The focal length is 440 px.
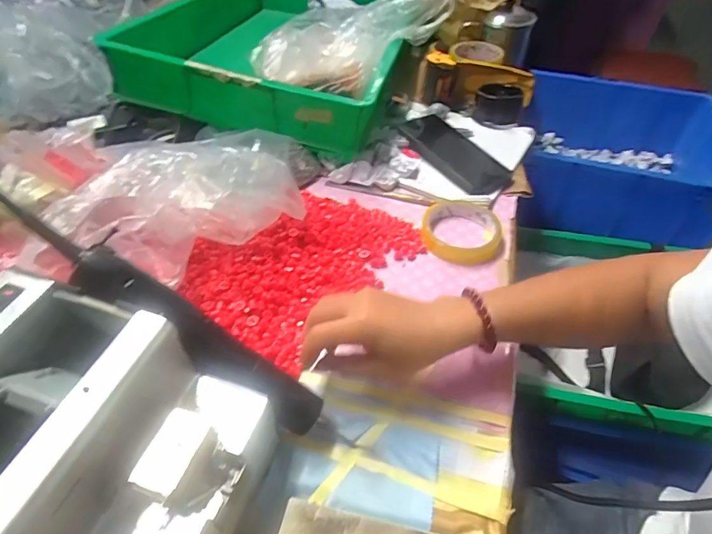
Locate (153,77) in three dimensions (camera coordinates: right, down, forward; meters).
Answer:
(-0.281, -0.262, 0.614)

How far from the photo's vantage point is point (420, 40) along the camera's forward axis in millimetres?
744

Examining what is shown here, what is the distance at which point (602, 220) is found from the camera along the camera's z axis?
1070mm

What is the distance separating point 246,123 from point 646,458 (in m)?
0.797

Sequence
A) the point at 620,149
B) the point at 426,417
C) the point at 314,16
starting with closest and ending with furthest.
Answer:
the point at 426,417 → the point at 314,16 → the point at 620,149

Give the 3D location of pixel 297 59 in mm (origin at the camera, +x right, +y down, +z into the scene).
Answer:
(-88, -315, 673)

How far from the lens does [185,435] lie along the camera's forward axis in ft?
0.859

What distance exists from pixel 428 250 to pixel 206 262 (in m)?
0.243

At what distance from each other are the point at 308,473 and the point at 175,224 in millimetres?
258

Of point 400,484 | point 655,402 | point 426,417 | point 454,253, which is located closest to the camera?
point 400,484

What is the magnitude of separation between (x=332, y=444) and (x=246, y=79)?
1.481 feet

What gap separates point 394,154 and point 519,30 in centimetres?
48.2

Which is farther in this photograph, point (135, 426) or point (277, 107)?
point (277, 107)

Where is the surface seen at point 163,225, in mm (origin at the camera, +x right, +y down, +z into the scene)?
(-182, -39, 420)

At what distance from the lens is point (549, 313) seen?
360 mm

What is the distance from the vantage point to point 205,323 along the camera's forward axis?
324mm

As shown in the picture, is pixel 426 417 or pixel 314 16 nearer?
pixel 426 417

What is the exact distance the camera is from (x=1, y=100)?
0.686 meters

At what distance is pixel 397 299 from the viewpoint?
0.346 meters

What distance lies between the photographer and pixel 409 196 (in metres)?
0.582

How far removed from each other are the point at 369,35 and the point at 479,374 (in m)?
0.625

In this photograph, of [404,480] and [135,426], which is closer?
[135,426]

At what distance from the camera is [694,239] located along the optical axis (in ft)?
3.487
